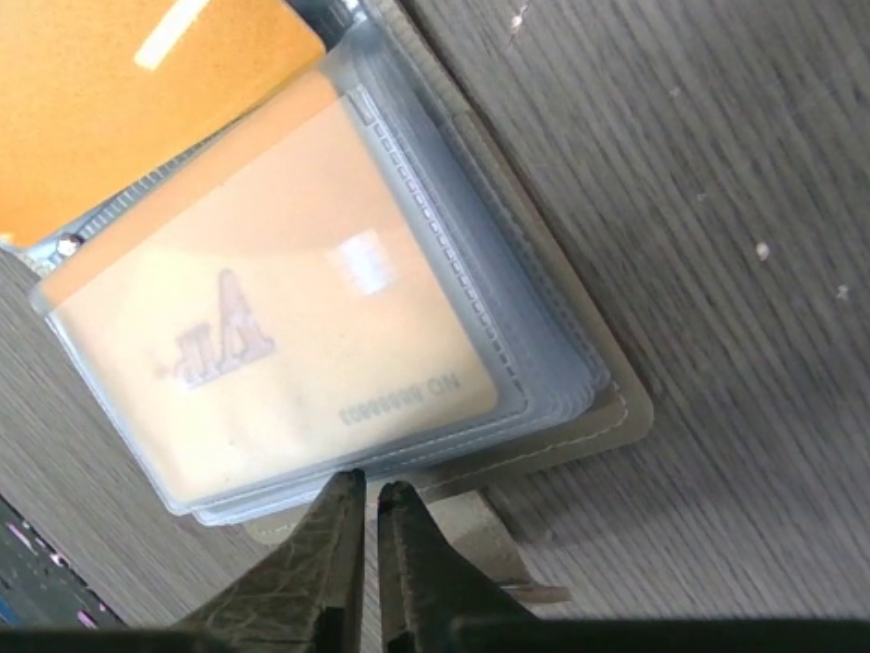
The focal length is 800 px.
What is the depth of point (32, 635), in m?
0.035
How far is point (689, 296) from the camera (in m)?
0.116
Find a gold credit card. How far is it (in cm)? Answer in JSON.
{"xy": [248, 308], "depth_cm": 13.2}
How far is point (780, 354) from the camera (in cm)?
11.5
